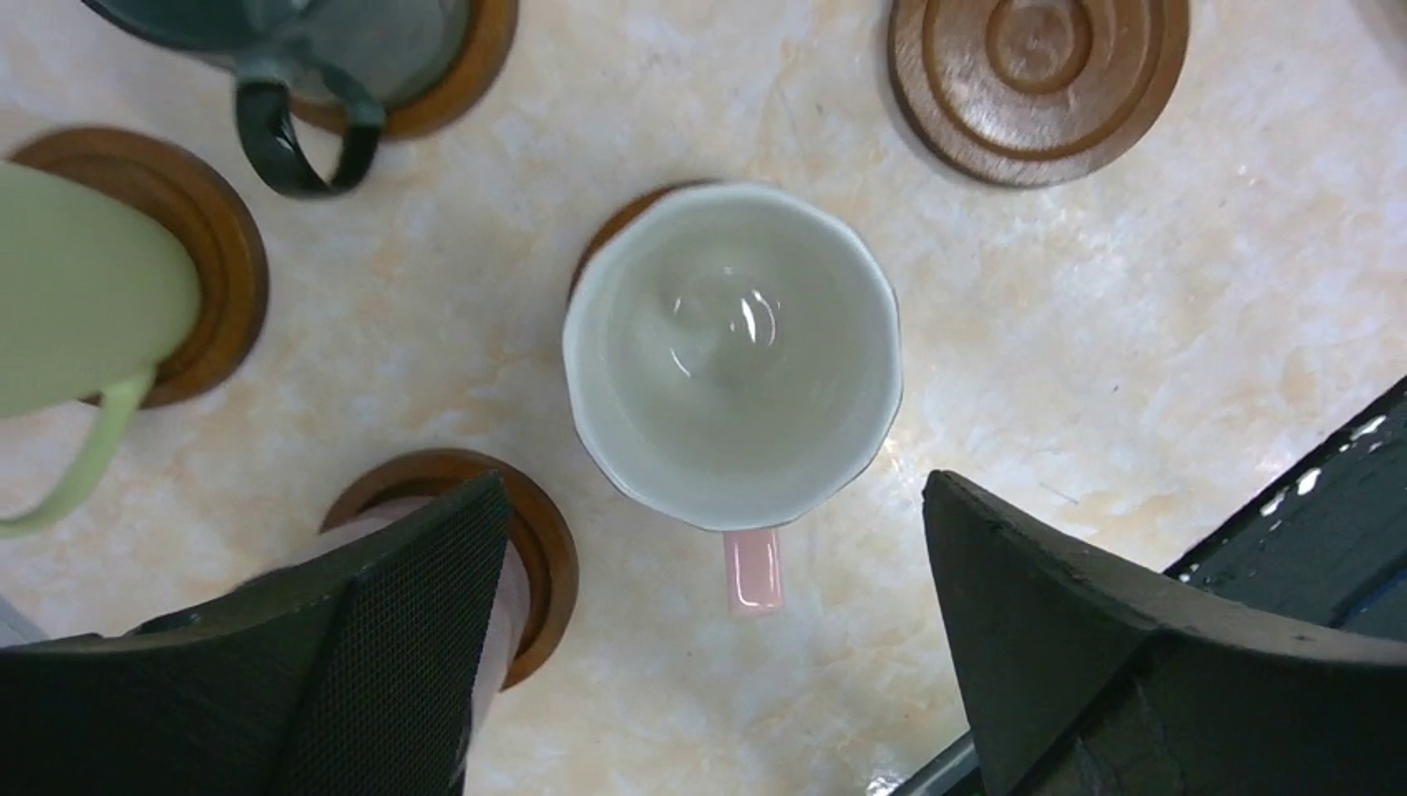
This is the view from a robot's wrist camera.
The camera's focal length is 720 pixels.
How wide do my fingers need to spread to hold the light pink cup at (730, 332)? Measure in centimetres. Digits only.
=> 8.1
The pale yellow-green cup at (100, 282) — depth? Measure in centimetres. Digits only.
=> 21.6
Please tell me the depth of the light pink cup at (730, 332) as seen from the camera. Measure in centimetres. Digits only.
=> 28.1
